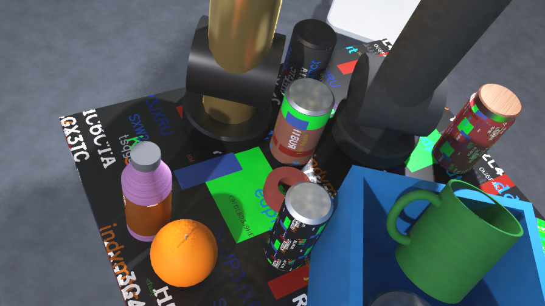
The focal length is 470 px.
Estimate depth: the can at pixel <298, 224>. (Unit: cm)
The can at pixel <298, 224> sits about 49.6 cm away.
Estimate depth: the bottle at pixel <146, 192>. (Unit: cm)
The bottle at pixel <146, 192> sits about 49.6 cm away.
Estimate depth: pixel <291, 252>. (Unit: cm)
Pixel <291, 252> sits about 54.6 cm away.
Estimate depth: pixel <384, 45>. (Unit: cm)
Pixel <384, 45> sits about 89.8 cm away.
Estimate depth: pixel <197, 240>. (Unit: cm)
Pixel <197, 240> sits about 52.2 cm away.
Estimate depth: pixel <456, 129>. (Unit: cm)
Pixel <456, 129> sits about 68.9 cm away.
